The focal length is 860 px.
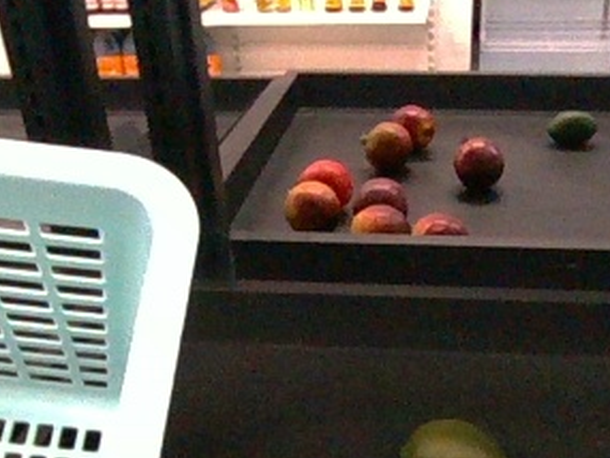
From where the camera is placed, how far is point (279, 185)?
1.334 meters

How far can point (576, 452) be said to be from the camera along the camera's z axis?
0.745 m

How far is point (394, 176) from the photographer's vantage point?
133.9cm

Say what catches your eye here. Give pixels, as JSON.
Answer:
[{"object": "basket", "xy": [138, 300]}]

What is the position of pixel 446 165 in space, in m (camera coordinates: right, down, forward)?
(0.225, -0.098, 1.360)

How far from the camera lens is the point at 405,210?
45.65 inches

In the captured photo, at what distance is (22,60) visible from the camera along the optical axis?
2.834 feet

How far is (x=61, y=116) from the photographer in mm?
884

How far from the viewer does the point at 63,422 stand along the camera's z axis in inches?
18.90

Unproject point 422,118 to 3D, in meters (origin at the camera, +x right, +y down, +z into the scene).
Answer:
(0.193, -0.177, 1.406)

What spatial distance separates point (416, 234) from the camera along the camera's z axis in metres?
1.070

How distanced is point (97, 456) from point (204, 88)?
21.05 inches

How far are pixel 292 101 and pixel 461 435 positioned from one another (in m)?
0.997
